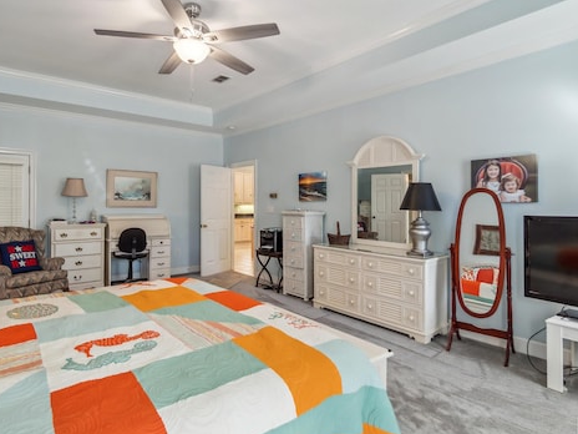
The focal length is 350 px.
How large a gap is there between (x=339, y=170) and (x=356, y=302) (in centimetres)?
168

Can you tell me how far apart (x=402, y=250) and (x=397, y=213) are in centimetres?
40

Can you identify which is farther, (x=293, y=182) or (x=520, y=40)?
(x=293, y=182)

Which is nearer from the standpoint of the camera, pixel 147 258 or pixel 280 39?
pixel 280 39

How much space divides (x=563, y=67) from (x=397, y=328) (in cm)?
260

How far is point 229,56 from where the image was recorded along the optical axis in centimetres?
272

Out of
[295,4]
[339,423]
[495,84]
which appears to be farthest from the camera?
[495,84]

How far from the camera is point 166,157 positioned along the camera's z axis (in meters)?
5.77

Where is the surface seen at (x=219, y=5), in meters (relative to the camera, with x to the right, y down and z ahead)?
(-0.55, -1.66, 2.64)

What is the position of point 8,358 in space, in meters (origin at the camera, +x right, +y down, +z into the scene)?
(-1.12, 0.56, 1.32)

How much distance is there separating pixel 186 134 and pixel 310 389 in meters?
5.47

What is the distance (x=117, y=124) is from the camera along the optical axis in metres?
5.20

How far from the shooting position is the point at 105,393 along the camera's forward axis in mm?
1111

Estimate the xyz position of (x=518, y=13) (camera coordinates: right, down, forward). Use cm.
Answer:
(158, -141, 251)

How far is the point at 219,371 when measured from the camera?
129cm

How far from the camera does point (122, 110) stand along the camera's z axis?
4.68m

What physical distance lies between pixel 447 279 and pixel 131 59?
3.98 meters

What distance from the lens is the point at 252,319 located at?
185 cm

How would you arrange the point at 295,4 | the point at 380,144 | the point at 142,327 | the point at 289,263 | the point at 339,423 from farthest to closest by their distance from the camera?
the point at 289,263, the point at 380,144, the point at 295,4, the point at 142,327, the point at 339,423

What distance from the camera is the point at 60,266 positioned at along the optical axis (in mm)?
4058

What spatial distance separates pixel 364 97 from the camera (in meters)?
4.21

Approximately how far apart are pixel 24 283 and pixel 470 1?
4.92 meters
